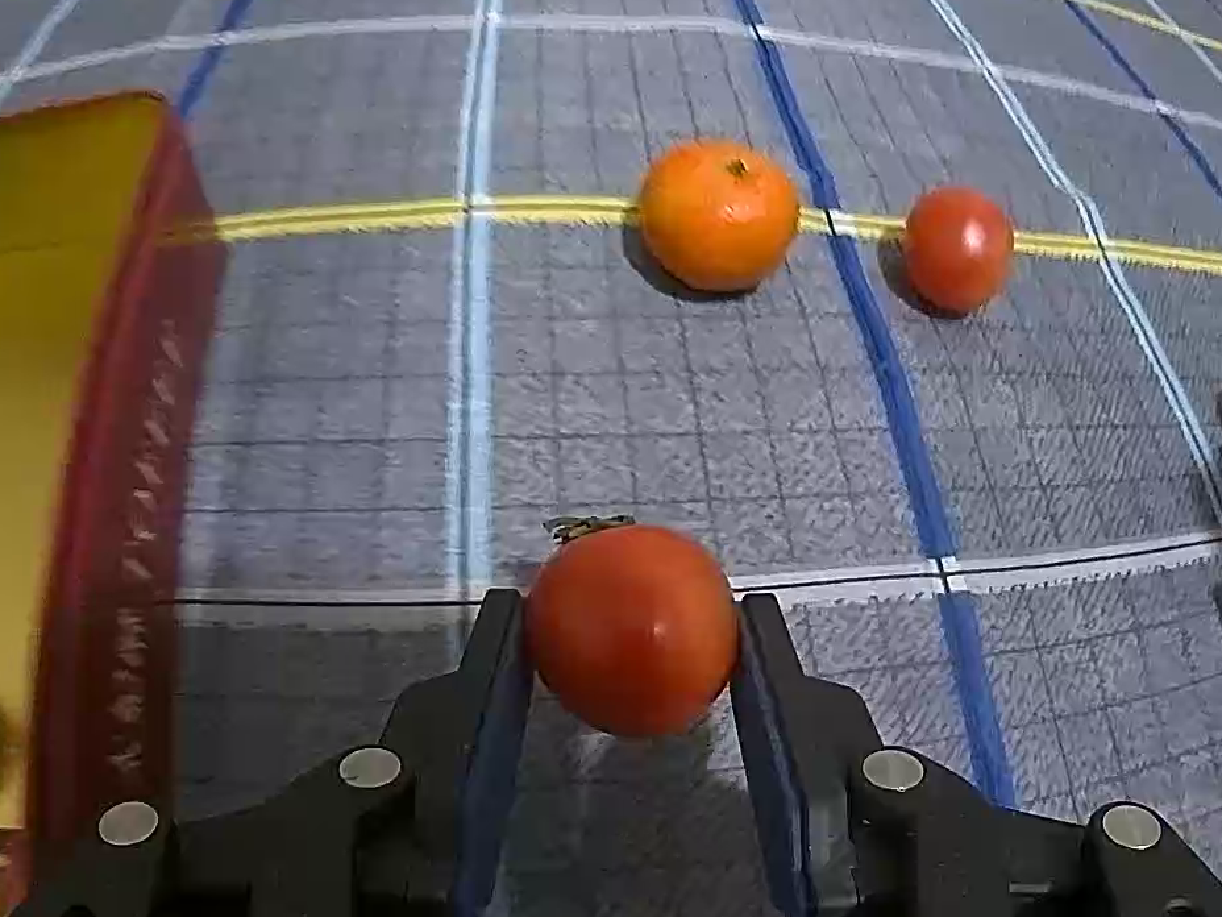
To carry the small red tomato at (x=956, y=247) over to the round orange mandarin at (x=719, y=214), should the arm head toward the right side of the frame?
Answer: no
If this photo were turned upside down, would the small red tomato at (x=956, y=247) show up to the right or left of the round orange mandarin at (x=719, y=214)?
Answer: left
